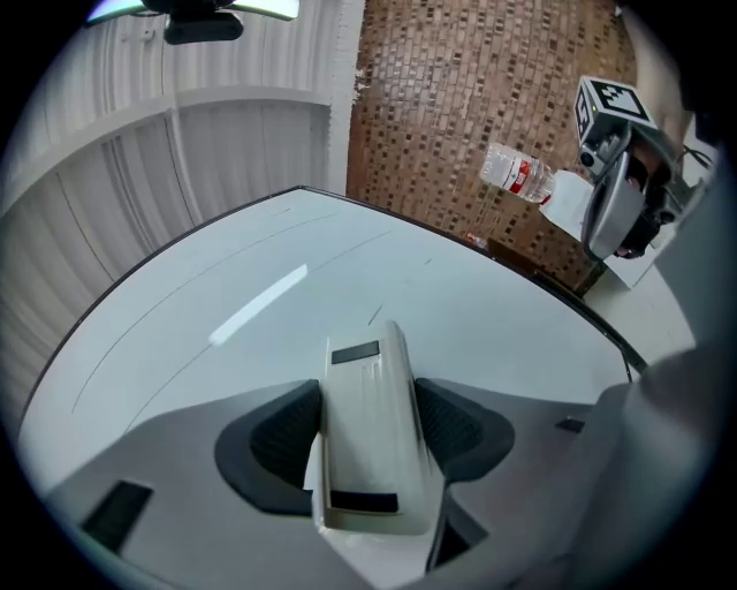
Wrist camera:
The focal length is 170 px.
How far off is point x=243, y=176 from whoever took this picture? About 119 centimeters.
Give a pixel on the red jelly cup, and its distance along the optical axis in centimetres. Not in view.
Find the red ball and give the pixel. Red ball not visible.
Please tell me whether the eraser or point x=359, y=235 is farther from the camera. Point x=359, y=235.
